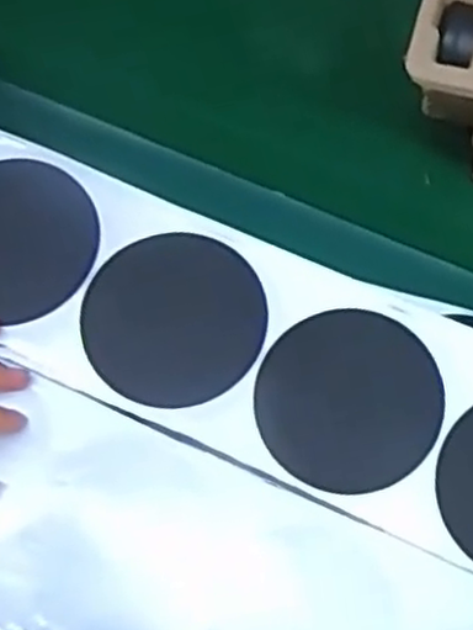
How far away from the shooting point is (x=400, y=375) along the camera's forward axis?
0.439 m

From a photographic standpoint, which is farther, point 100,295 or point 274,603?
point 100,295

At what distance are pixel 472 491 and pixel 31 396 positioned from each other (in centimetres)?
23.1

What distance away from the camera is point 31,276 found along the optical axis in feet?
1.569

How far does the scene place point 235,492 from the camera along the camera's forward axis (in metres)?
0.448

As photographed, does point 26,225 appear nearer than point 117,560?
No

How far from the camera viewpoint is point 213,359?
0.451 metres

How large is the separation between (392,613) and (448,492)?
0.214ft

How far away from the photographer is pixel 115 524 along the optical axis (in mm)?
446

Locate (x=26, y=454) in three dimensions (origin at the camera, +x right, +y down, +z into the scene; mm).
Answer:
(-107, 72, 456)

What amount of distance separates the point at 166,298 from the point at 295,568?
0.506 ft

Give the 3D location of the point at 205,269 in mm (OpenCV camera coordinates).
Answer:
(-16, -24, 467)

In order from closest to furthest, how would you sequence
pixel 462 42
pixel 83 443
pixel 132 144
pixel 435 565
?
pixel 435 565, pixel 83 443, pixel 462 42, pixel 132 144

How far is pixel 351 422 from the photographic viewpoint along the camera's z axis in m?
0.435

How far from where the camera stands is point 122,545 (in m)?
0.443

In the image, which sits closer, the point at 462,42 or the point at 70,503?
the point at 70,503

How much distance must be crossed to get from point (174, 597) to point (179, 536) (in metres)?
0.030

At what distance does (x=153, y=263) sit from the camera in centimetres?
47.4

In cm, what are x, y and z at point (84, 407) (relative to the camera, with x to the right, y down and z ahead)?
(-7.9, 4.9, 46.3)

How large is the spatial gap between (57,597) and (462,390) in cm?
22.6

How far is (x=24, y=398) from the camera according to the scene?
463 millimetres

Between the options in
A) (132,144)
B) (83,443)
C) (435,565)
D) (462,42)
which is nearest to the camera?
(435,565)

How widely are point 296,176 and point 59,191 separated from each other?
15.6cm
